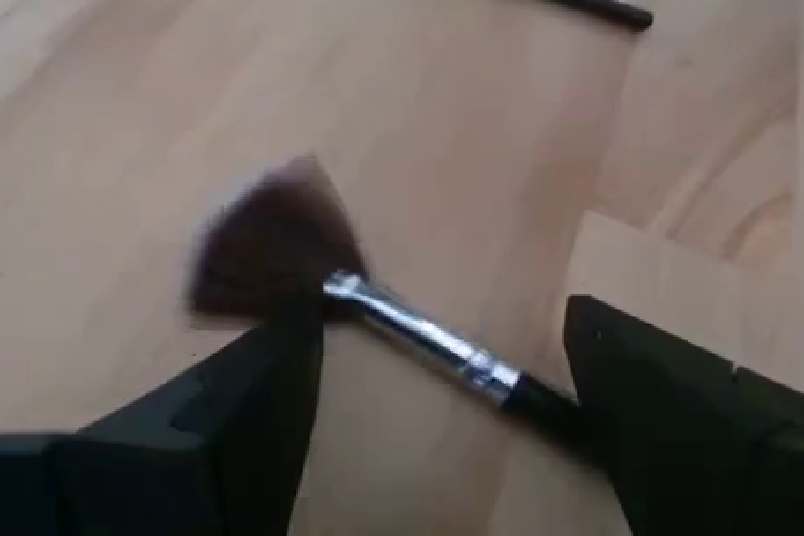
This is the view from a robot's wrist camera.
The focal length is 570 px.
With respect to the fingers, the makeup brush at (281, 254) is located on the left.
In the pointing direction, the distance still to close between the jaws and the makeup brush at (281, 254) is 1.6 cm.
